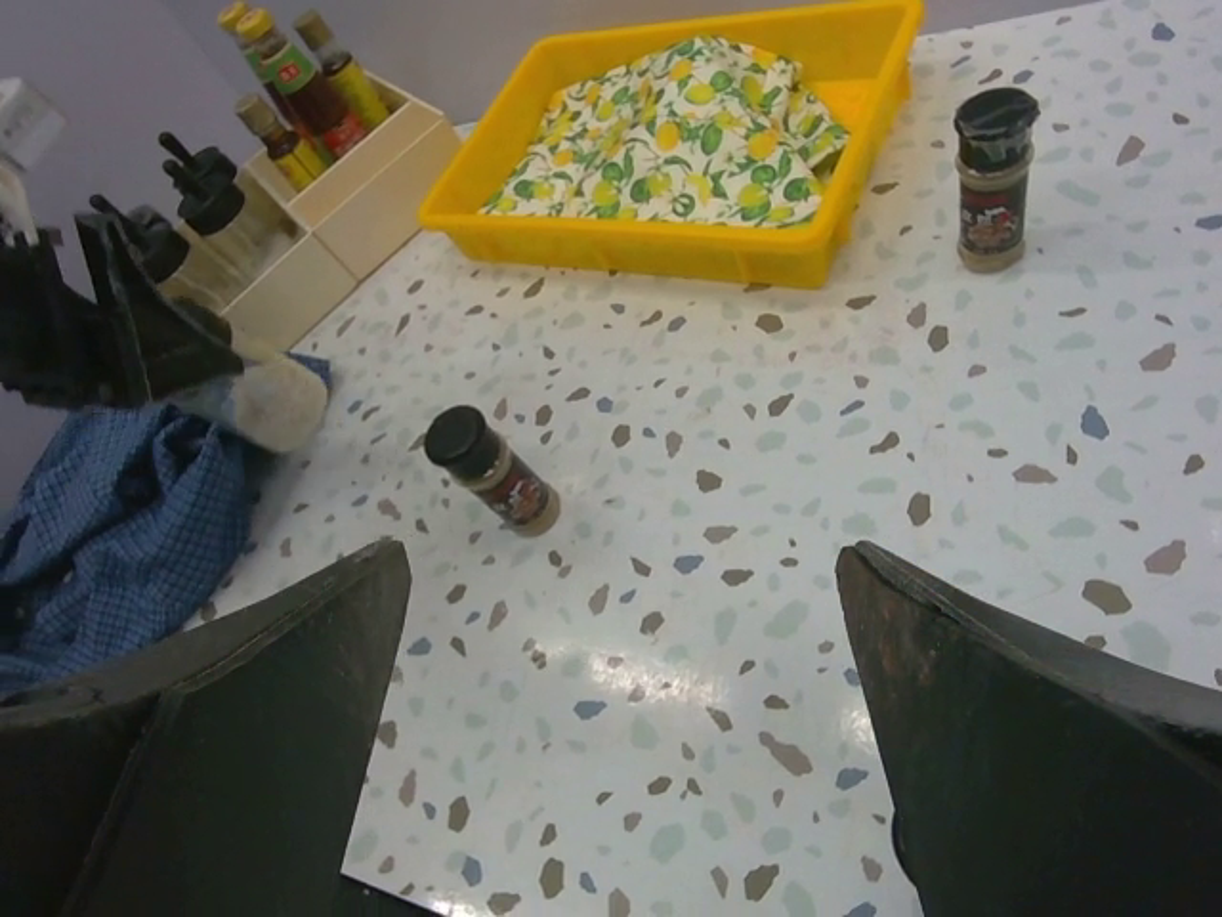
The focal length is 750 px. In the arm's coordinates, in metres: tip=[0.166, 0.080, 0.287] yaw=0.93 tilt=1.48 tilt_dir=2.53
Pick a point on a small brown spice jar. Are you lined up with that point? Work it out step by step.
Small brown spice jar: pixel (464, 447)
Where the gripper would land if lowered straight down: (846, 805)
Error right in the picture: about -0.164 m
Error up in the picture: about 0.182 m
Picture right, in the arm's axes = (cos(yaw), sin(yaw)) = (cos(0.93), sin(0.93)) = (0.598, 0.802)
Picture up, in the arm's axes = (-sin(yaw), cos(yaw)) = (-0.802, 0.598)
Move = error right * picture right + error up * picture up = -0.164 * (0.598, 0.802) + 0.182 * (-0.802, 0.598) = (-0.244, -0.023) m
Target = tip + move = (0.166, 0.080) + (-0.244, -0.023) = (-0.078, 0.057) m
Distance to move = sqrt((-0.244)^2 + (-0.023)^2) = 0.245 m
Lined up (within 0.02 m)? 0.245 >= 0.02, so no
